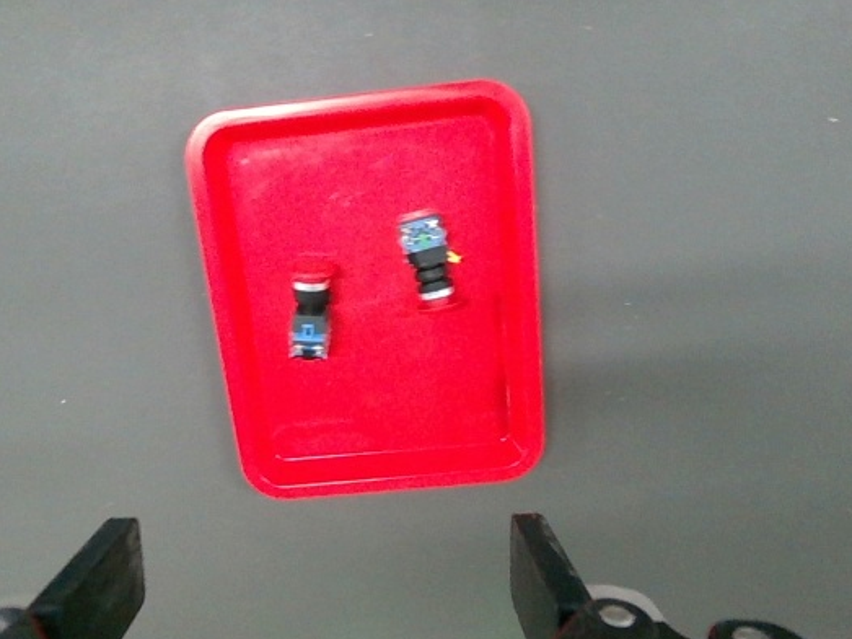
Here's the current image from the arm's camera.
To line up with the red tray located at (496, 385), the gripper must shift right.
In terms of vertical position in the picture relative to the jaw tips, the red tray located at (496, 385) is further up.
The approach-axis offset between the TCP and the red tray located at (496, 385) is 0.392 metres.
